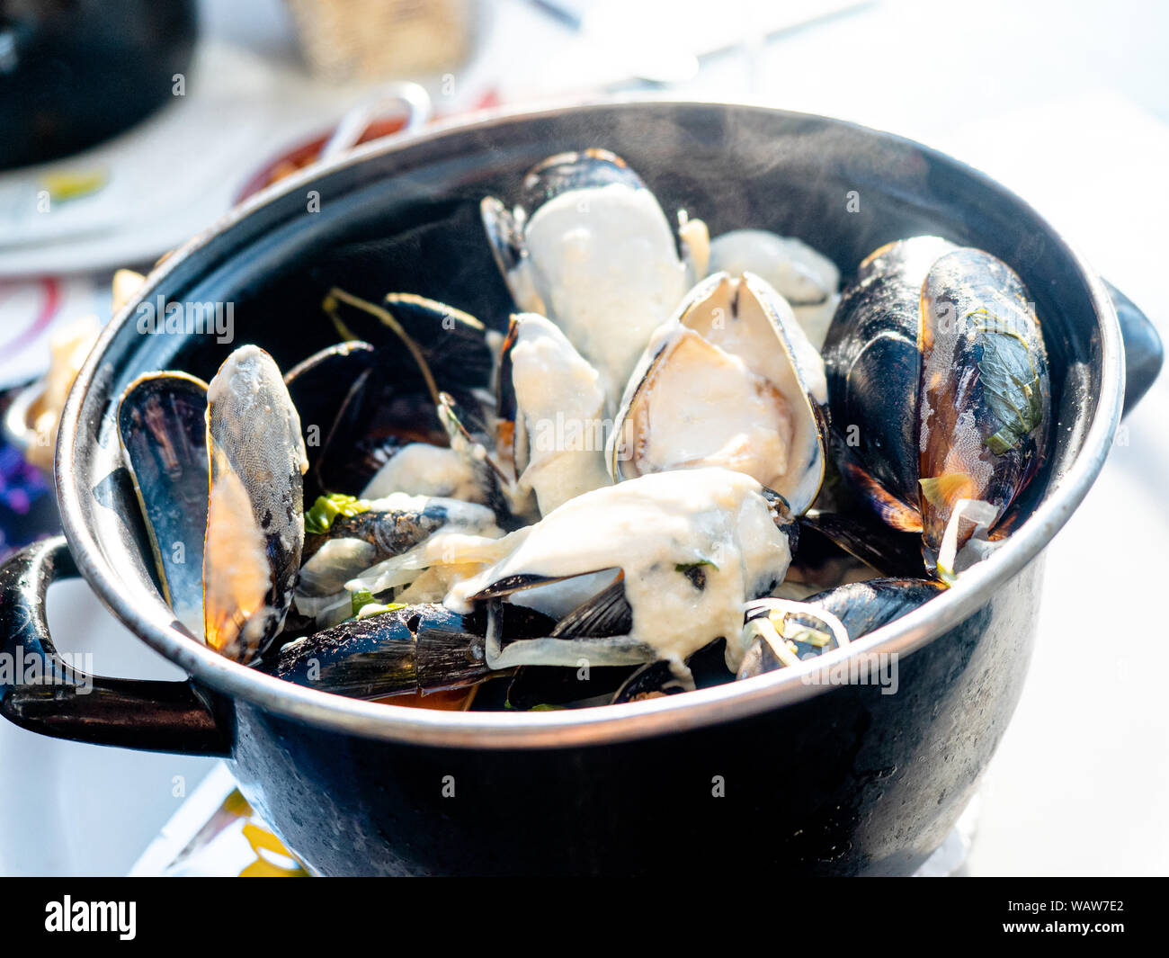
required jaw opening for the mussel at [638, 568]: 3.1 centimeters
required jaw opening for the open mussel shell at [938, 389]: 3.9 centimeters
lens-to-stainless steel pot rim at [628, 712] distance: 22.4 centimeters
which bigger the mussel at [638, 568] or the stainless steel pot rim at [628, 712]: The stainless steel pot rim
the open mussel shell at [938, 389] length estimate: 6.0 centimeters
